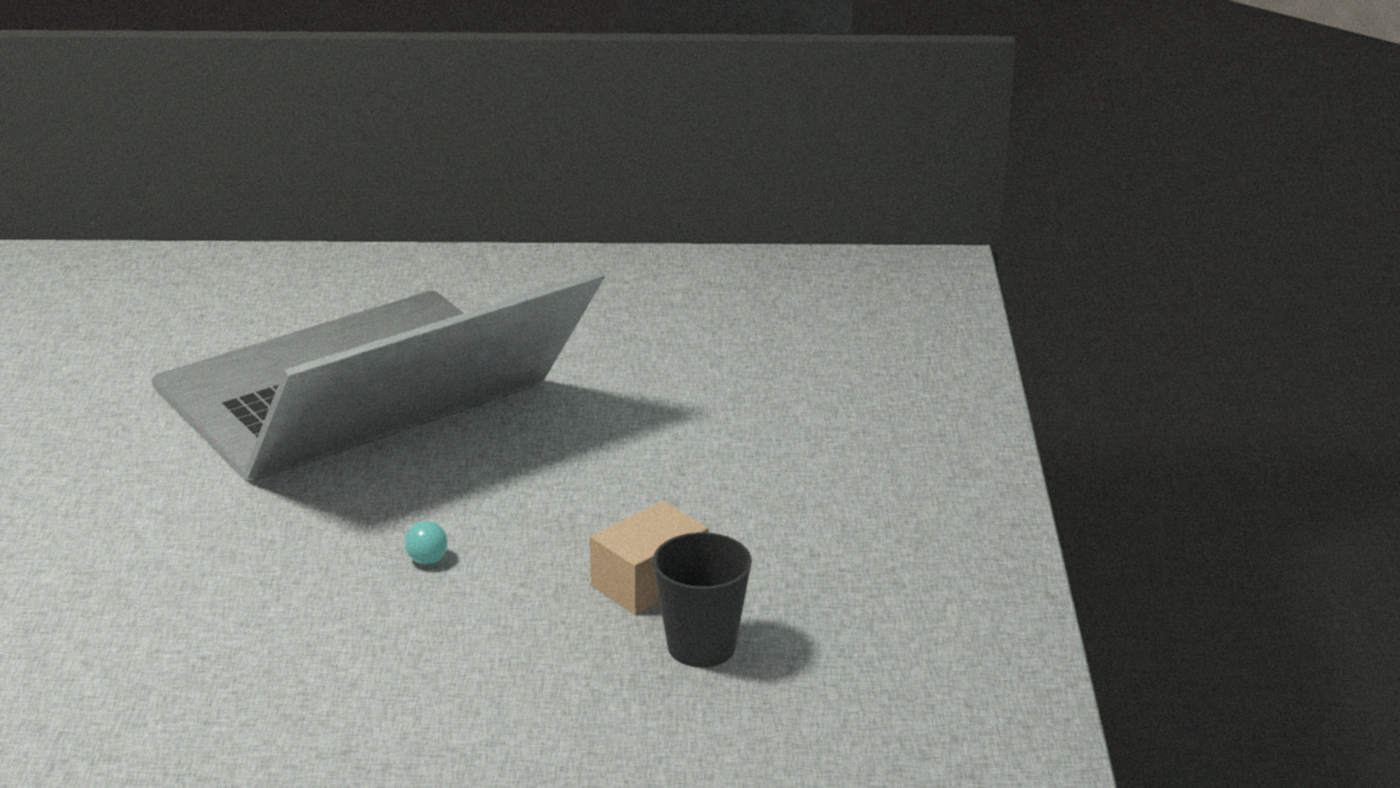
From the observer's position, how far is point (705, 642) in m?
2.026

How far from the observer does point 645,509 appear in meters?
2.158

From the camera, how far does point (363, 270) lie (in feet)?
8.783

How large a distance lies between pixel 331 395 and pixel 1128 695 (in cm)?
126.6

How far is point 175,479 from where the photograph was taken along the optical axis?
229.8 cm

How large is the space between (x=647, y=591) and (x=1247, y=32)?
322.9 centimetres

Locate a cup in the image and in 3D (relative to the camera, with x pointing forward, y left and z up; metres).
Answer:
[702,595], at (1.992, -0.002, -0.170)

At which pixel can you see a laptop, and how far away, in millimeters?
(370, 374), 2209 millimeters

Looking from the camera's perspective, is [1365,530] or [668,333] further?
[1365,530]

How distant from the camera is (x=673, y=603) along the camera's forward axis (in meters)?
2.009

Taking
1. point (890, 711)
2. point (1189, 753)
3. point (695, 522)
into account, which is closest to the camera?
point (890, 711)

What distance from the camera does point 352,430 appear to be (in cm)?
231.3

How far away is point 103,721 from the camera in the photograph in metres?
1.976

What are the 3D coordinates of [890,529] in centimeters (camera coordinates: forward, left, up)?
(223.1, -18.0, -12.8)

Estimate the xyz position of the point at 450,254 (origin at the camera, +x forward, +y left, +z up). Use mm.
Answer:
(2712, 286, 160)

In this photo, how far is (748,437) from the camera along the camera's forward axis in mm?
2372

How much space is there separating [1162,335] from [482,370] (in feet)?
5.824

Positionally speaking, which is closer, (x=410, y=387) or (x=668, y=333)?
(x=410, y=387)

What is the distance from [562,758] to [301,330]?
76.5 cm
